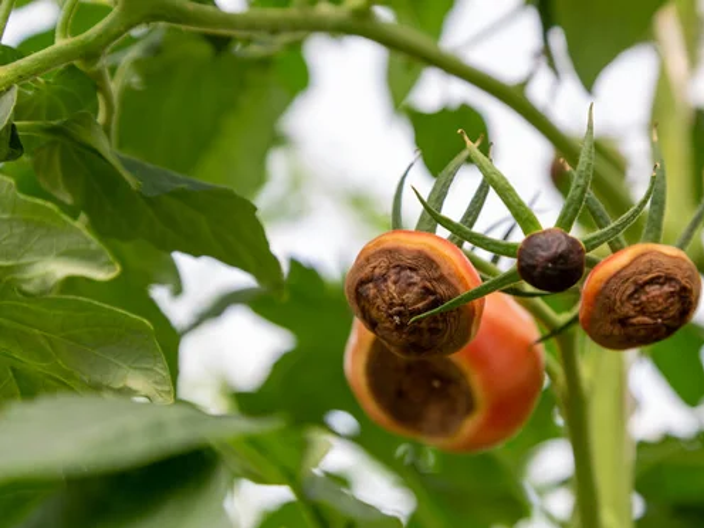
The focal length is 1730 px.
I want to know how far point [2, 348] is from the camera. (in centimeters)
~45.7 centimeters.
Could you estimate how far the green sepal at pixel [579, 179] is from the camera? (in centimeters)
~41.2 centimeters.
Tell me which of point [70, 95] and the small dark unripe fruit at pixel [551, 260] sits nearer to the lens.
The small dark unripe fruit at pixel [551, 260].
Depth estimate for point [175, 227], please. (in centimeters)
~51.5 centimeters.
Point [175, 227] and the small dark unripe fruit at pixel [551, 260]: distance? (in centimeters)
~15.7 centimeters.
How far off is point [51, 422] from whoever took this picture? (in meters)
~0.339 meters.
